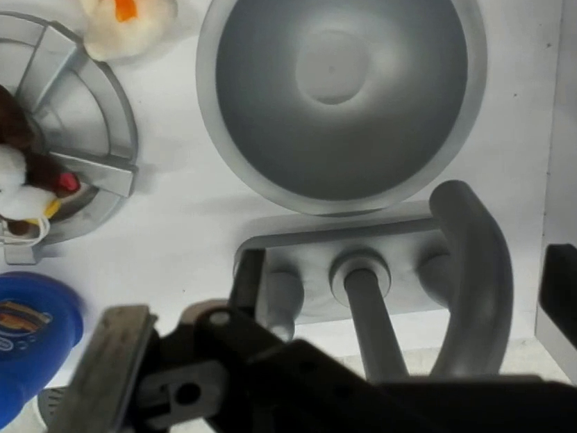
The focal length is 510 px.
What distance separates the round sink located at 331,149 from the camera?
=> Looks like 303 mm.
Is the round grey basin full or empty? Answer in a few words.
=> It is empty
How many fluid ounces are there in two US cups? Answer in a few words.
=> 16 fluid ounces
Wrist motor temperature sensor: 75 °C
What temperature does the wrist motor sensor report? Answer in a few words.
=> 75 °C
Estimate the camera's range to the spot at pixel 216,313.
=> 119 mm from the camera.
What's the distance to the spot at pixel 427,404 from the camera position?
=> Depth: 89 mm.
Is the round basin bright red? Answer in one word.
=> No
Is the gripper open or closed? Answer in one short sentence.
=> The gripper is open.
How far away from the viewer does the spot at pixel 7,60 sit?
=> The depth is 279 mm.
